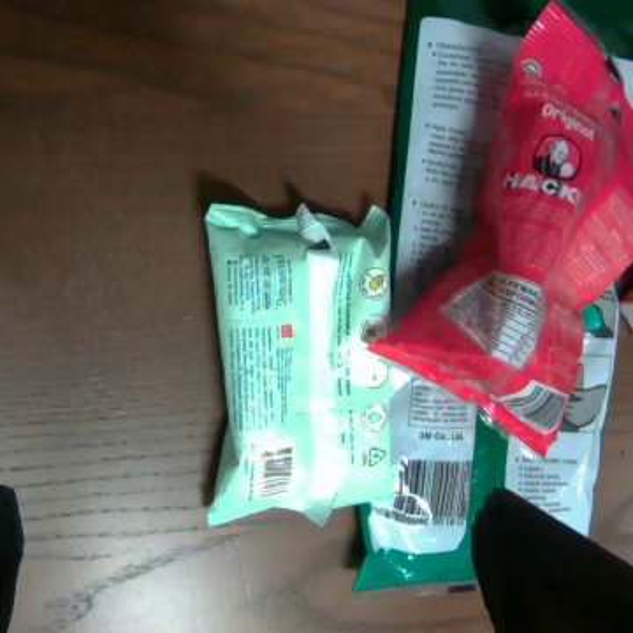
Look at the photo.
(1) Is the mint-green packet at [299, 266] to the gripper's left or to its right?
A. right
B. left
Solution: A
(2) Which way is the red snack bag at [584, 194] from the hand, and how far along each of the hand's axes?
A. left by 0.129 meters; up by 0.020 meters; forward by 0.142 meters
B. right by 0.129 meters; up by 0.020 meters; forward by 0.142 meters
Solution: B
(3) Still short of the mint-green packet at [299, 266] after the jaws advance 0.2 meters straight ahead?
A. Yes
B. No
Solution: B
